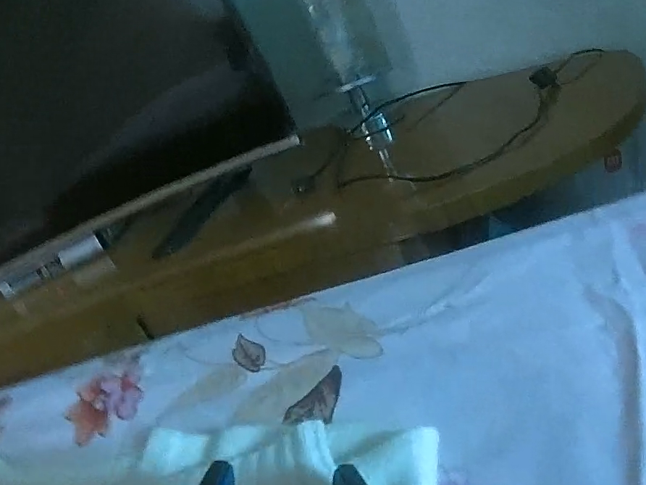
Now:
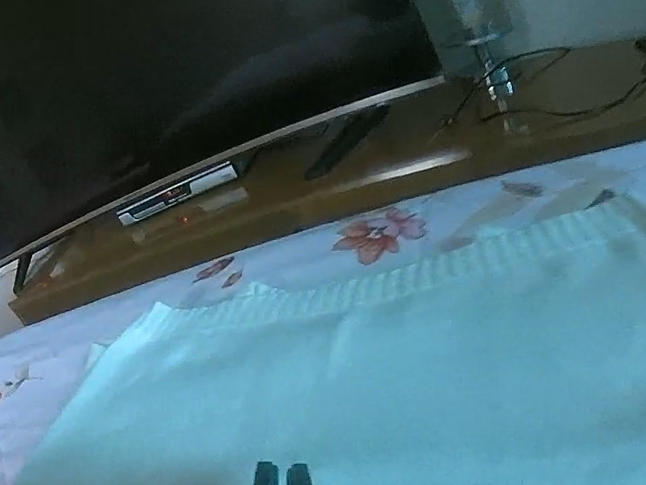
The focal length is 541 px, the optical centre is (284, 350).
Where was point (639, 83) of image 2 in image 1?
[528, 126]
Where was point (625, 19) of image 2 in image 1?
[529, 44]
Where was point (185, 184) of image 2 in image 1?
[56, 257]
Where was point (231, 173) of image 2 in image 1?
[97, 246]
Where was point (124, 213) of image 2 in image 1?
[4, 284]
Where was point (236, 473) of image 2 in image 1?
out of view
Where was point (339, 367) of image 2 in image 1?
out of view
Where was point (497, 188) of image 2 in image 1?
[234, 345]
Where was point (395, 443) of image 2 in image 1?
out of view
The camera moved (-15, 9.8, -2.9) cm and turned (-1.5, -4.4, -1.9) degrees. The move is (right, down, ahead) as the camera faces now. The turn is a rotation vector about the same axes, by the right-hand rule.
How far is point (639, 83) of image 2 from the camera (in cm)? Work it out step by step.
Match in image 1: (528, 126)
Lens distortion: too large to triangulate
Depth ~ 56.9 cm
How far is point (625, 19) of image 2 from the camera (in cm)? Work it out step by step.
Match in image 1: (529, 44)
Lens distortion: too large to triangulate
Depth ~ 68.9 cm
